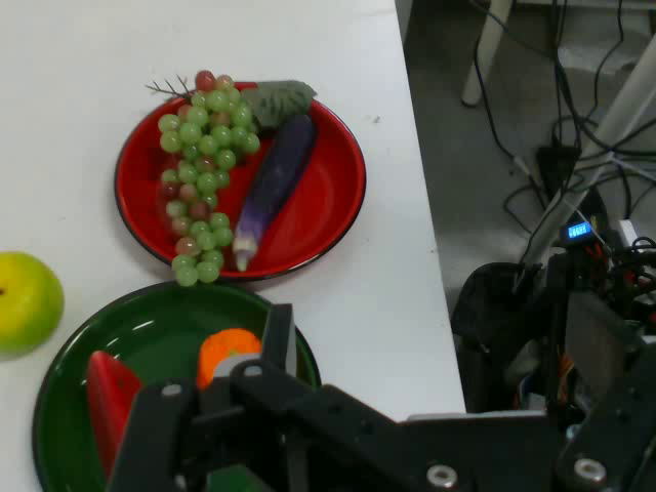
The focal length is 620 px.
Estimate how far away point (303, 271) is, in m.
0.587
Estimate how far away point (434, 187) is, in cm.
143.3
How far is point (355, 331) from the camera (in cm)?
56.1
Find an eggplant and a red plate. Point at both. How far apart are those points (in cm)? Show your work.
Eggplant: at (283, 166), depth ≈ 60.0 cm
Red plate: at (322, 209), depth ≈ 61.9 cm
Offset across the image ≈ 5.5 cm
Depth offset = 61.9 - 60.0 = 1.9 cm
Total distance = √(offset across the image² + depth offset²) = √(5.5² + 1.9²) = 5.8 cm
